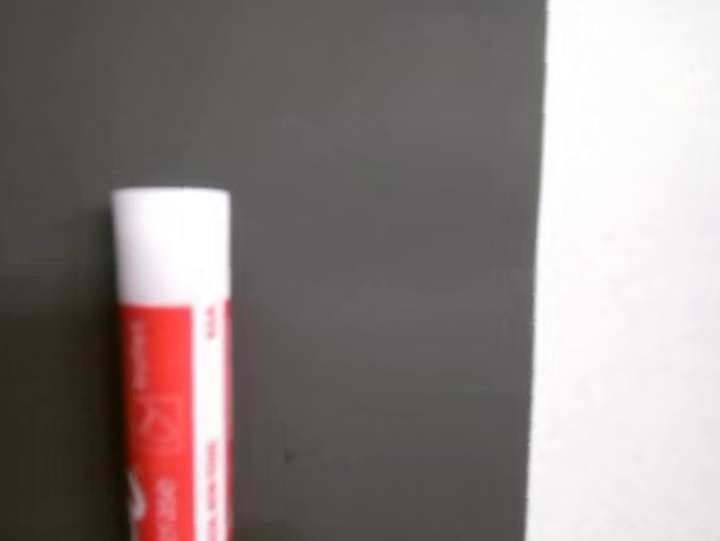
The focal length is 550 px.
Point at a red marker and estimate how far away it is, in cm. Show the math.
Position in the image: (170, 229)
Edges: (127, 432), (229, 431)
Size in the image = √((229 − 127)² + (432 − 431)²) = 102 px
Physical size ≈ 1.7 cm
Depth = focal length × physical size / size in the image = 550 × 1.7 / 102 = 9.2 cm
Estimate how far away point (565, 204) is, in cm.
11.1
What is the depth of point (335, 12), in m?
0.10
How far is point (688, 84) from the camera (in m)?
0.11
